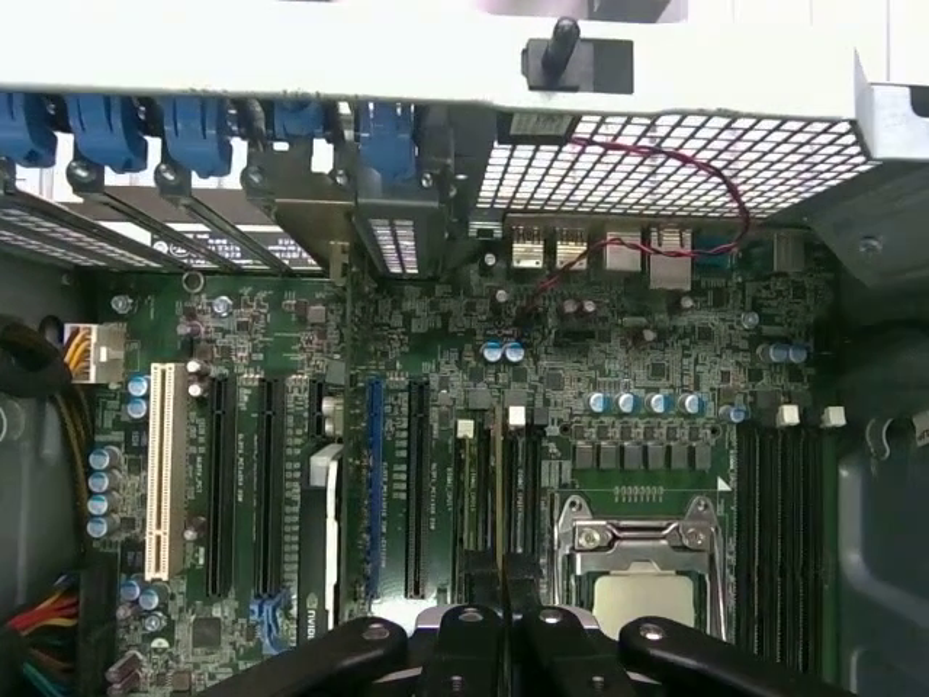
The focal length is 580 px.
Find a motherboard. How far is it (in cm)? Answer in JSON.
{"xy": [324, 453], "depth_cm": 18.9}
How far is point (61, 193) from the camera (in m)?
0.143
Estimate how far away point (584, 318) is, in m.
0.250
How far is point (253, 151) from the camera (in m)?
0.135
